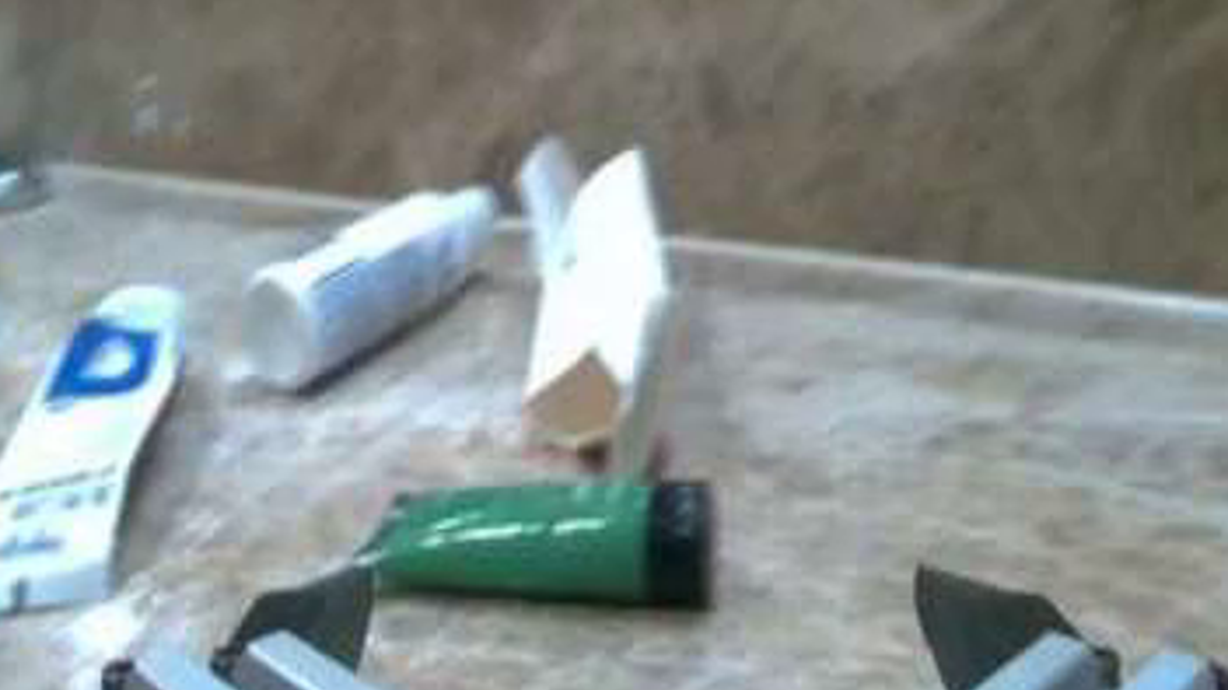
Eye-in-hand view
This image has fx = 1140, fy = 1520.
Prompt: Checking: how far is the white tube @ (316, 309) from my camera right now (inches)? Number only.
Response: 17.2

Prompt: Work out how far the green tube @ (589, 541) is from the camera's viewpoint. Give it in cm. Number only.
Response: 31.2

